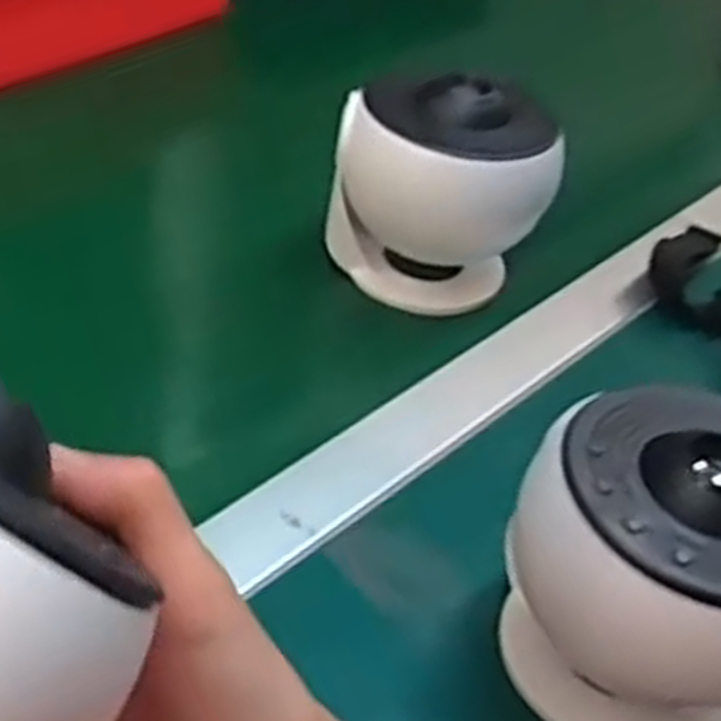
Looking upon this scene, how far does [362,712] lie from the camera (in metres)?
0.471

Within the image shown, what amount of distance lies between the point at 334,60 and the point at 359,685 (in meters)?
0.849

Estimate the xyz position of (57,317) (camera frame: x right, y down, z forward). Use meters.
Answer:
(-0.287, -0.041, 1.090)

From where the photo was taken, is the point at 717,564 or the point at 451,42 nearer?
the point at 717,564

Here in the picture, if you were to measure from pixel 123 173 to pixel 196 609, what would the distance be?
85.9 centimetres

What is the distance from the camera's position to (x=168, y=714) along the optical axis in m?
0.253

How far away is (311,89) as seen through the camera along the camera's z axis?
1.201 metres

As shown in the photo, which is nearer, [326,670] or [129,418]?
[326,670]

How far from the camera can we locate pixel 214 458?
1.316 meters

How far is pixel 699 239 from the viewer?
742 millimetres

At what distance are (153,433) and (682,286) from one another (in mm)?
706

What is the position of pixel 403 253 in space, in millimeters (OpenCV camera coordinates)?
(23, -60, 653)

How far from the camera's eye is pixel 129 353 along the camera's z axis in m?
1.171

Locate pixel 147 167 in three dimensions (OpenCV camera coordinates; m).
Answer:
(-0.197, -0.179, 1.070)

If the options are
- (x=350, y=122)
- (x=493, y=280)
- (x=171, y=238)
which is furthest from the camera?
(x=171, y=238)

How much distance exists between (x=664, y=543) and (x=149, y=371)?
877 mm

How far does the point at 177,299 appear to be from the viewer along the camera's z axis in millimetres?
1175

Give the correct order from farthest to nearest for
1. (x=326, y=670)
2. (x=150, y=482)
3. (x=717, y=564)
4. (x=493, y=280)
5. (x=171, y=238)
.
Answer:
1. (x=171, y=238)
2. (x=493, y=280)
3. (x=326, y=670)
4. (x=717, y=564)
5. (x=150, y=482)

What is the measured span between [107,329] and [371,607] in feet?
2.357

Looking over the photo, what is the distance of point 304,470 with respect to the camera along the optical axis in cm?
53.9

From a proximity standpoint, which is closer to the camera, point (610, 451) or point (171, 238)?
point (610, 451)

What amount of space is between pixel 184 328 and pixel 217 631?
0.962m

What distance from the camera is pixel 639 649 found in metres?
0.399
